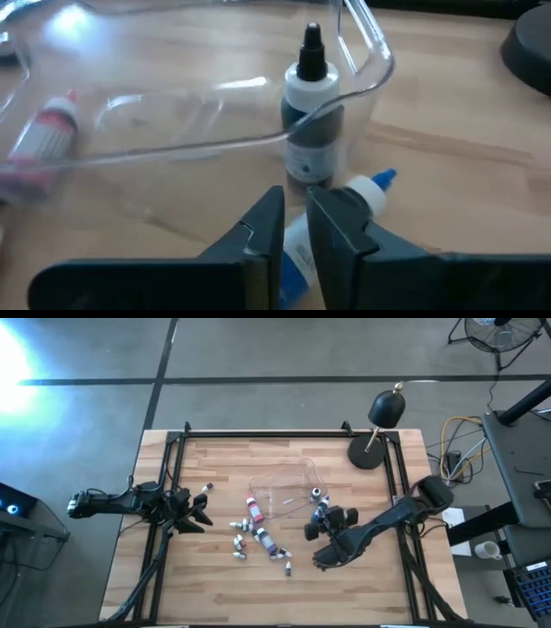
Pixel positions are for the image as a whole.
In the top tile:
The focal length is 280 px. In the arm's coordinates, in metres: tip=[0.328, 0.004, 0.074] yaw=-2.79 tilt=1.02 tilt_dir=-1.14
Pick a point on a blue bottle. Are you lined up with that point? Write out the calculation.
Blue bottle: pixel (365, 193)
Spot straight below the gripper: (308, 266)
Offset right in the image ≈ 0.040 m
Offset up in the image ≈ 0.036 m
Image right, in the arm's axes = (cos(yaw), sin(yaw)) = (cos(-2.79), sin(-2.79)) = (-0.939, -0.344)
Image up, in the arm's axes = (-sin(yaw), cos(yaw)) = (0.344, -0.939)
Move = offset right · image right + offset up · image up = 0.040 · (-0.939, -0.344) + 0.036 · (0.344, -0.939) = (-0.025, -0.048) m
New position = tip + move = (0.328, 0.004) + (-0.025, -0.048) = (0.303, -0.044) m
Distance to move = √((-0.025)² + (-0.048)²) = 0.054 m
Lined up (within 0.02 m)? 0.054 ≥ 0.02, so no
